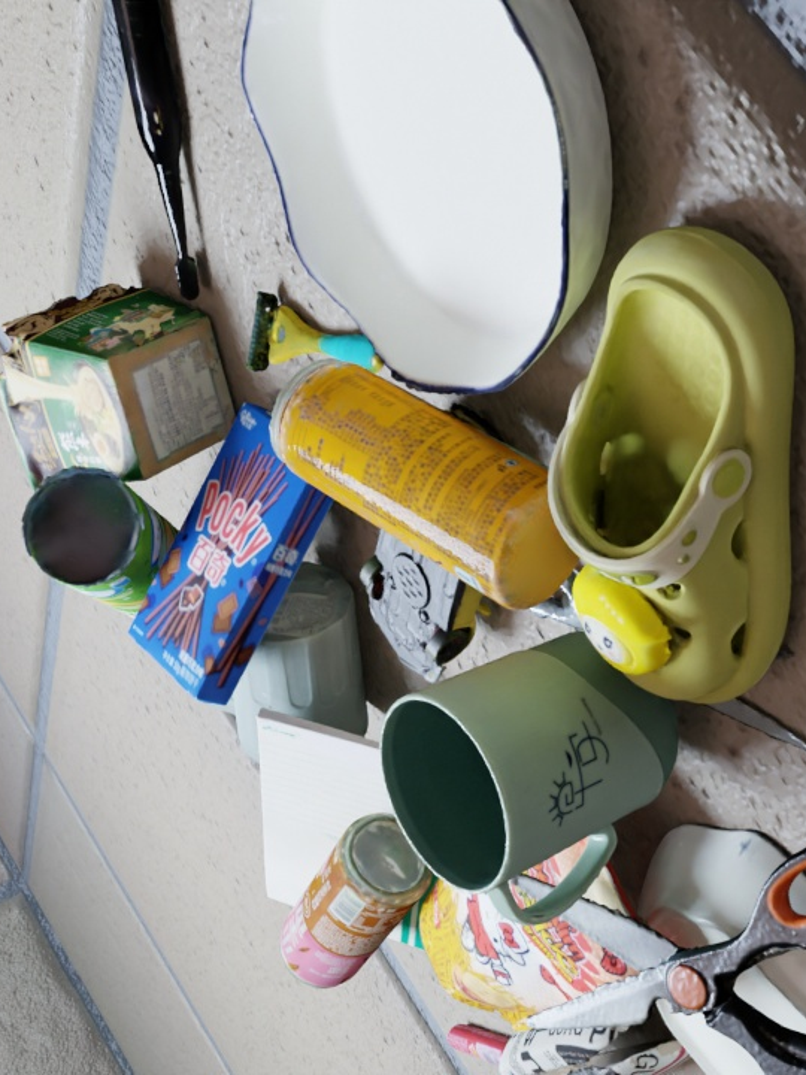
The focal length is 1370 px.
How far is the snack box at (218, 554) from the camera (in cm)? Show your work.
Endpoints: (268, 412), (147, 654)
Physical size ~ 15.4 cm
Size in the image = sqrt((268 - 147)**2 + (654 - 412)**2) = 271 px
Depth = focal length * physical size / size in the image = 1370 * 15.4 / 271 = 77.9 cm
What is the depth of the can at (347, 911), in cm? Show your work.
Endpoints: (405, 835), (290, 970)
Physical size ~ 10.8 cm
Size in the image = sqrt((405 - 290)**2 + (970 - 835)**2) = 177 px
Depth = focal length * physical size / size in the image = 1370 * 10.8 / 177 = 83.6 cm
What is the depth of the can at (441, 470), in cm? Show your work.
Endpoints: (285, 385), (574, 569)
Physical size ~ 14.6 cm
Size in the image = sqrt((574 - 285)**2 + (569 - 385)**2) = 343 px
Depth = focal length * physical size / size in the image = 1370 * 14.6 / 343 = 58.3 cm
